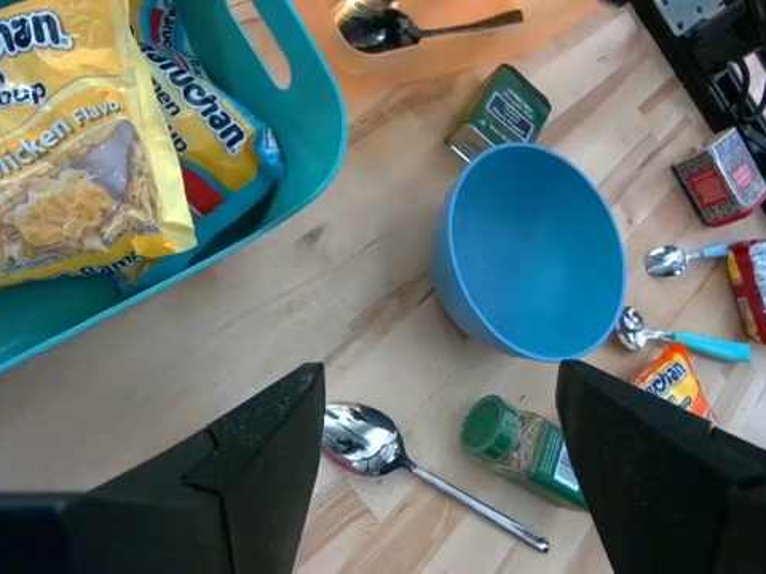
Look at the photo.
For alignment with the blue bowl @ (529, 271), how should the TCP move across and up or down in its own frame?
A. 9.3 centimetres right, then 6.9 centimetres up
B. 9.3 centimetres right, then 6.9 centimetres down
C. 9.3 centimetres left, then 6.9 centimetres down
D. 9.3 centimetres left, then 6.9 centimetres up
B
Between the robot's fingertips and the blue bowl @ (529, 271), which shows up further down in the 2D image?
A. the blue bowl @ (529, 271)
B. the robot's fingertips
B
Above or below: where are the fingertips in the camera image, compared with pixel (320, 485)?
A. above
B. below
A
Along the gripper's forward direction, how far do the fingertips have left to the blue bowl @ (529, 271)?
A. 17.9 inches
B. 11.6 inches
B
